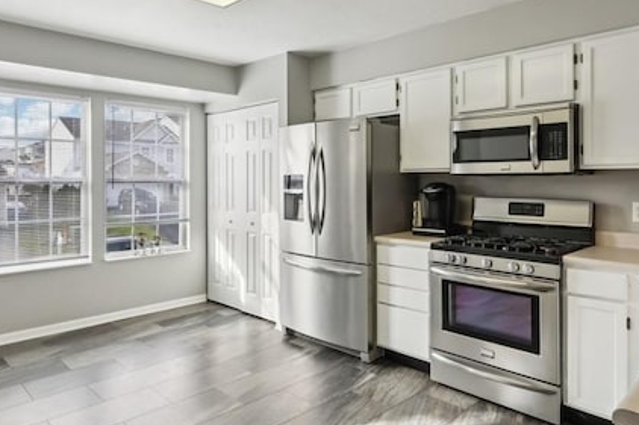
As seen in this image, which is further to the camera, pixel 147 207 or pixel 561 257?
pixel 147 207

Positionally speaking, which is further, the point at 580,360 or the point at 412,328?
the point at 412,328

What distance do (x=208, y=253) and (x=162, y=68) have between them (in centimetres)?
212

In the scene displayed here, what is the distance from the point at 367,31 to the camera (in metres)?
3.69

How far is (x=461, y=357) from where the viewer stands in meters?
3.19

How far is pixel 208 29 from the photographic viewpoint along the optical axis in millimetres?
3576

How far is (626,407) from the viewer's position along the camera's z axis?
40.7 inches

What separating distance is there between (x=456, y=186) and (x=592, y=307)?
1.41 metres

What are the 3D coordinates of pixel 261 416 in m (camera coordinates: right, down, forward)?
(-0.35, 1.20, 2.84)

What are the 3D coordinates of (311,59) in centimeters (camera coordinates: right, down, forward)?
(-9, -147, 445)

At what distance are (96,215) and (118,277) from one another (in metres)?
0.66

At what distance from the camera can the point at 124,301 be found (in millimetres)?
4673

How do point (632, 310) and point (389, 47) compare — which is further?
point (389, 47)

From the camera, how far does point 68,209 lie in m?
4.33

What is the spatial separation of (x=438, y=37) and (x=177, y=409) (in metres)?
3.16

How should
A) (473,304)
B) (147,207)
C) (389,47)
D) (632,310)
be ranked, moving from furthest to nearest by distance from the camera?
(147,207), (389,47), (473,304), (632,310)

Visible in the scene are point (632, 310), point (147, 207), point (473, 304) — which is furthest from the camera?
point (147, 207)

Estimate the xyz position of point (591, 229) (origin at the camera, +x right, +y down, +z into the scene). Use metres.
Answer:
(1.73, 0.10, 3.14)

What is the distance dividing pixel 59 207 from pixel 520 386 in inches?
157

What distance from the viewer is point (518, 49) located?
3.19m

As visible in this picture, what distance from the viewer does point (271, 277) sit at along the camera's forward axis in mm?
4601

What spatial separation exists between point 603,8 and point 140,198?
4.22 metres

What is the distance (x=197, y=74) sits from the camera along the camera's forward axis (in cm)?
448
